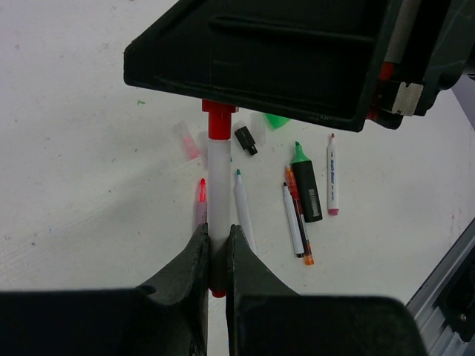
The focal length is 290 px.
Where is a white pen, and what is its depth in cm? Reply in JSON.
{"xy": [295, 235], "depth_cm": 33.2}
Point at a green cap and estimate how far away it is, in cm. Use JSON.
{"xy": [299, 157], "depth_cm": 35.6}
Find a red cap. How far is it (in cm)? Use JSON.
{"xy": [220, 111], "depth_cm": 10.7}
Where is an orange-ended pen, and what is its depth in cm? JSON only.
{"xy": [289, 174], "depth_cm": 34.8}
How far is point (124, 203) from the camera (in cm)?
26.7
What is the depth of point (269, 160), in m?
0.347
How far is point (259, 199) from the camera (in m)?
0.329
